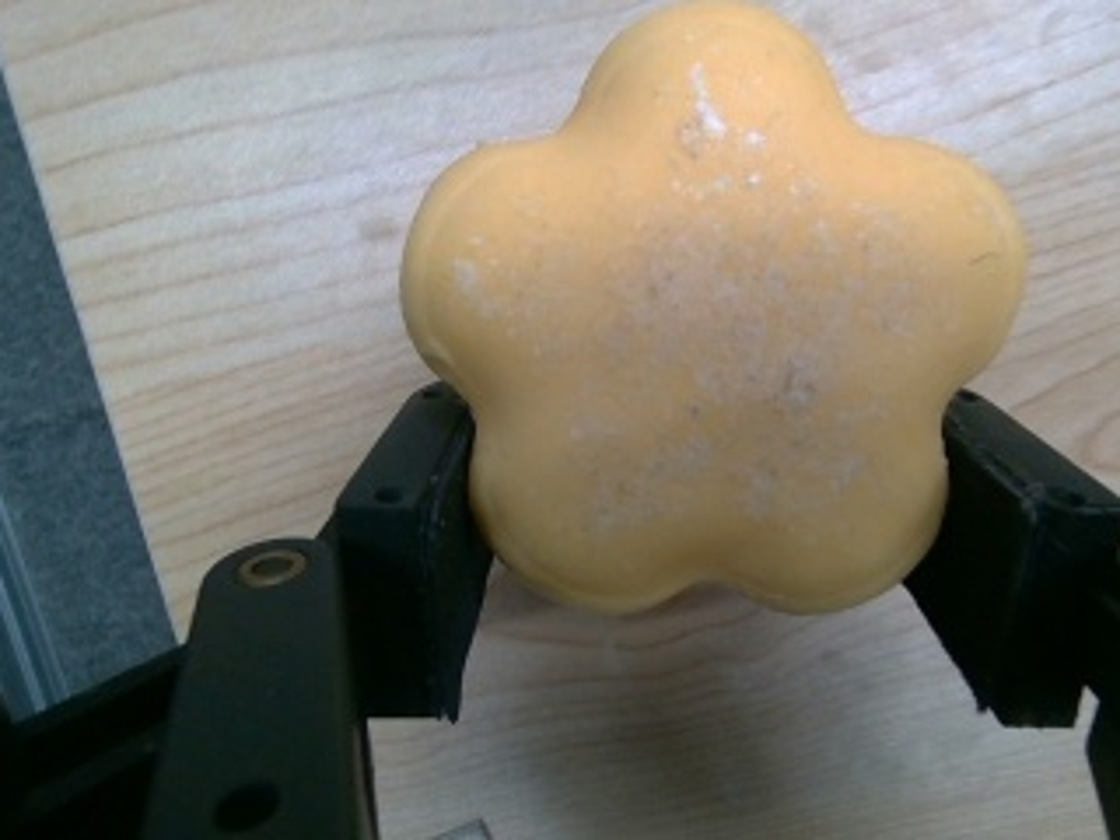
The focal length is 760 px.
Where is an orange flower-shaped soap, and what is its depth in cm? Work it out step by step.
Location: (712, 274)
Edges: (469, 157), (940, 520)
Size in the image = √((940 − 469)² + (520 − 157)²) = 595 px
Real size ≈ 6.2 cm
Distance = focal length × real size ÷ size in the image = 760 × 6.2 ÷ 595 = 7.9 cm
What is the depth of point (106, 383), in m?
0.118
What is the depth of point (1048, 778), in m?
0.121
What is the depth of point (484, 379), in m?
0.076
